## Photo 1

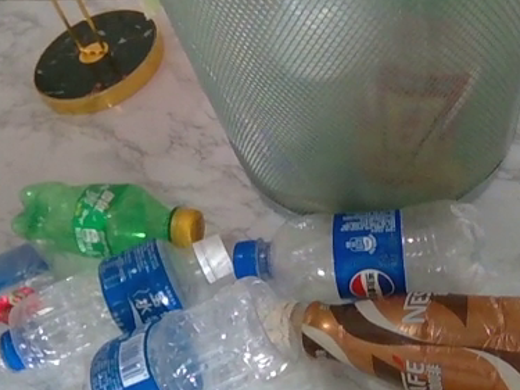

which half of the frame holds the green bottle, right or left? left
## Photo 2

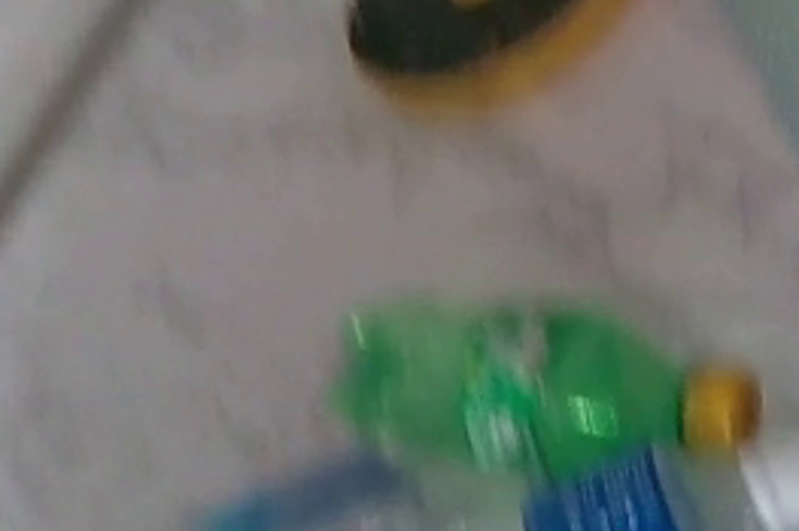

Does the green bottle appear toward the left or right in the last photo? right
